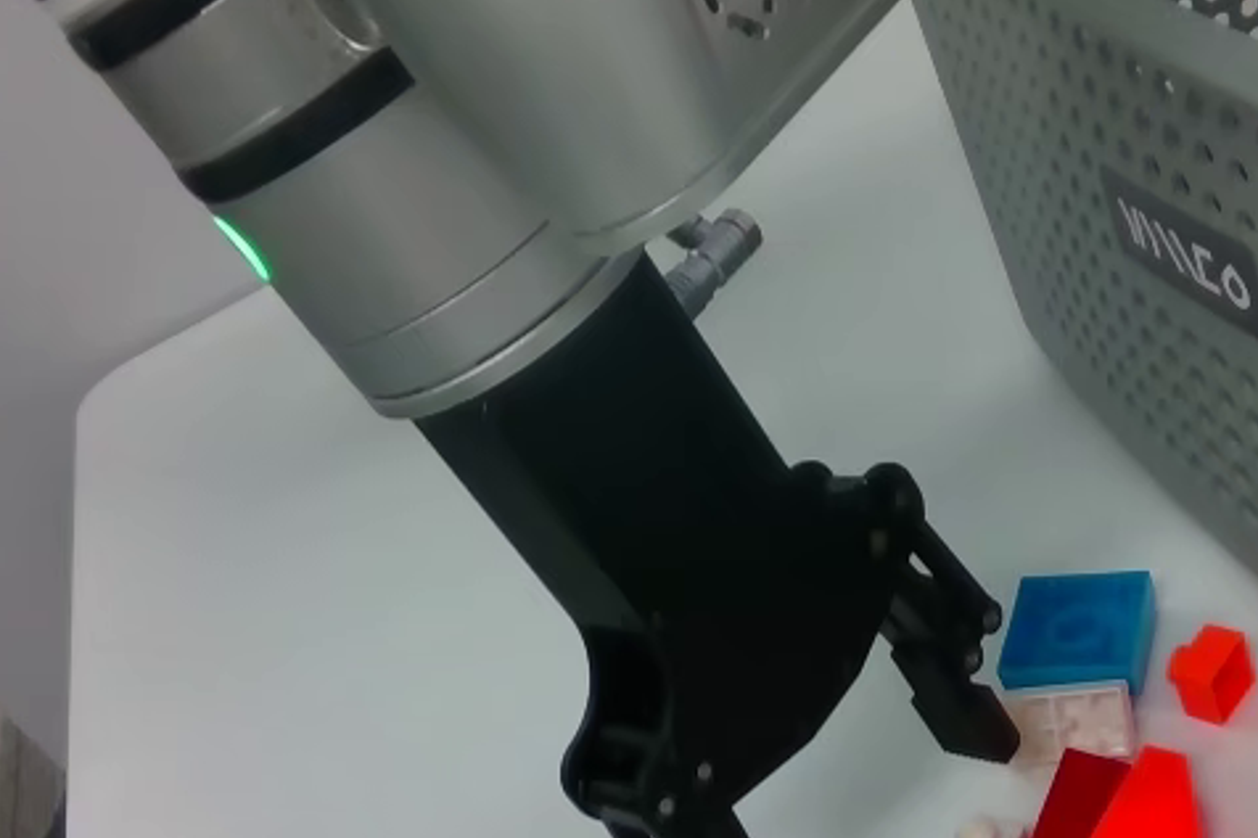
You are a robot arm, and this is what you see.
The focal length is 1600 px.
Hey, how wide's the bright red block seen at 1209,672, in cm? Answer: about 2.0 cm
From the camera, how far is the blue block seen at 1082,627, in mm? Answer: about 379 mm
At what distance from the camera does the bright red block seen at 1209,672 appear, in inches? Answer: about 13.7 in
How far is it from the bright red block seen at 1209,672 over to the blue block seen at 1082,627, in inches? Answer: about 1.5 in
